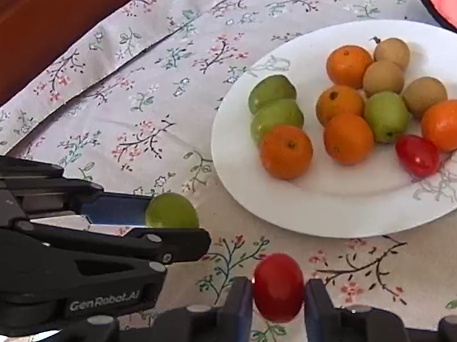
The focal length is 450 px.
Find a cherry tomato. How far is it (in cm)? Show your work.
Position in the image: (279, 287)
Opposite edges: (278, 253), (278, 322)
Apparent size = 322 - 253 = 69 px
Real size ≈ 2.2 cm
Depth = focal length × real size / apparent size = 450 × 2.2 / 69 = 14.3 cm
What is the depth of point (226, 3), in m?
0.483
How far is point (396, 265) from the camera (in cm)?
22.6
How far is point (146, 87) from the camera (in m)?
0.400
